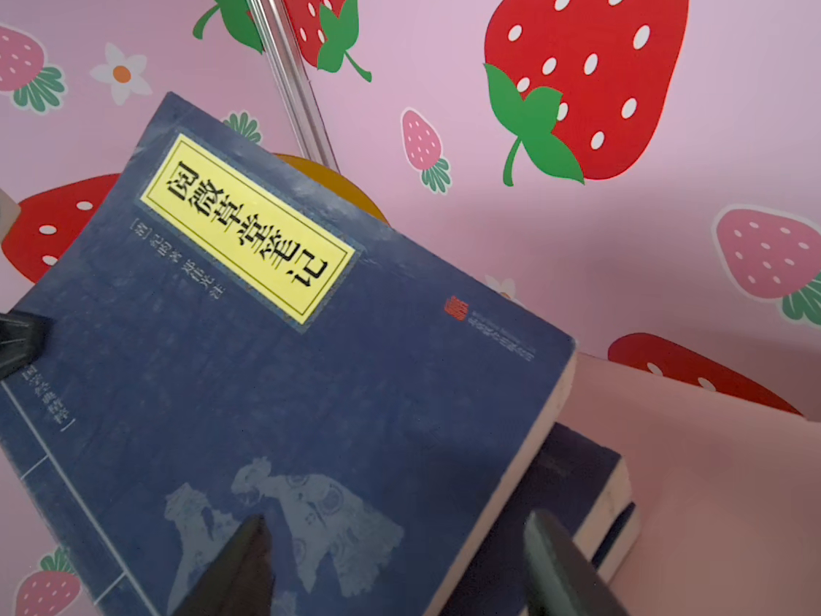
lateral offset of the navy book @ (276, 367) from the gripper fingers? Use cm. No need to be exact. My estimate is 4 centimetres left.
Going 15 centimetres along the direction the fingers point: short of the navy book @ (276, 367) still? no
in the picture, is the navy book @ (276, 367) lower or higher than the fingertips The navy book @ (276, 367) is higher in the picture.
